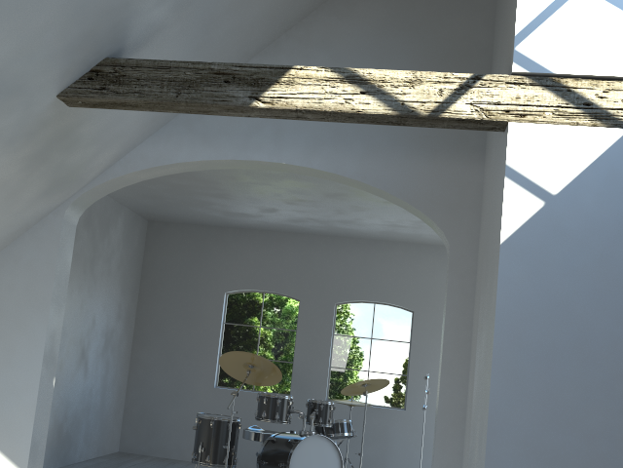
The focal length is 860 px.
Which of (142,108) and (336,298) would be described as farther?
(336,298)

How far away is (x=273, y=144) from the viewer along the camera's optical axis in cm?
570

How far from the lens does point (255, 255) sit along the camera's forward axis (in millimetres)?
10856

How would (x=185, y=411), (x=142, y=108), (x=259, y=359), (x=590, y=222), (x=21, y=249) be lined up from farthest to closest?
(x=185, y=411) > (x=259, y=359) > (x=21, y=249) > (x=142, y=108) > (x=590, y=222)

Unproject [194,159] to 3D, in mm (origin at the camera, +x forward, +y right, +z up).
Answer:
(5737, -785, 499)

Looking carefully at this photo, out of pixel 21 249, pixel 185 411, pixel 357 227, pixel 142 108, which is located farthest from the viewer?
pixel 185 411

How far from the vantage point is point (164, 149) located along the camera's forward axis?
577cm

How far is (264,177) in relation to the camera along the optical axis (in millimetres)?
7784

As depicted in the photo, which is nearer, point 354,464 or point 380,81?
point 380,81

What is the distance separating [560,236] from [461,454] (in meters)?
1.74

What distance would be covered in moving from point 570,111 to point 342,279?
6.59m

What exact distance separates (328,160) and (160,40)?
1418mm

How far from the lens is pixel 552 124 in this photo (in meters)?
4.29

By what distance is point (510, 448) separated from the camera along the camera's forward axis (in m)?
4.03

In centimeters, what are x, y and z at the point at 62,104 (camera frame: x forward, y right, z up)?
(468, -137, 71)

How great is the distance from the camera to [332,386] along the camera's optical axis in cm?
1061

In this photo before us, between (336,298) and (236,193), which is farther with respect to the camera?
(336,298)

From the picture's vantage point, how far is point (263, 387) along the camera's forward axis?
10.7 meters

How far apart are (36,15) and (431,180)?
2.72m

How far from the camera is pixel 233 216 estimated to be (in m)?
10.1

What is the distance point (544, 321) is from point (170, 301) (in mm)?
7351

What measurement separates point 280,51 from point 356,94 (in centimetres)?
155

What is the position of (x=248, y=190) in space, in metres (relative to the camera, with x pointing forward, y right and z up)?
(8.44, -0.62, 0.42)
